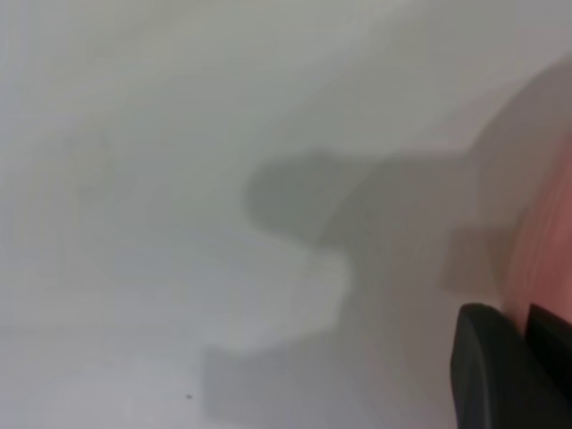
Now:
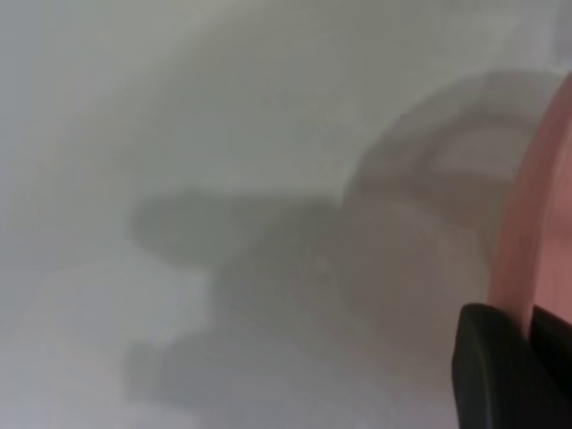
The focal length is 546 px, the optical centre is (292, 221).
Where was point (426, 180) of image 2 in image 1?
out of view
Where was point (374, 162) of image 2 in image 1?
out of view
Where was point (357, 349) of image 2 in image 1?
out of view
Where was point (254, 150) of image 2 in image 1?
out of view
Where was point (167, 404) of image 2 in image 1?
out of view
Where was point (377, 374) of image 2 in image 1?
out of view
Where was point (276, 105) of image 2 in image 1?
out of view
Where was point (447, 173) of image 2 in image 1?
out of view
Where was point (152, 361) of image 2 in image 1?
out of view
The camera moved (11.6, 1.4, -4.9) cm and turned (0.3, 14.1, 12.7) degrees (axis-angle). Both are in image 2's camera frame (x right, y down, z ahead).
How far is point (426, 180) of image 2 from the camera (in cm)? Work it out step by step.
Match in image 1: out of view, so can't triangulate
Estimated depth ≈ 26.1 cm
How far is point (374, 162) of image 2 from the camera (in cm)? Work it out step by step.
Match in image 1: out of view, so can't triangulate
Estimated depth ≈ 25.8 cm
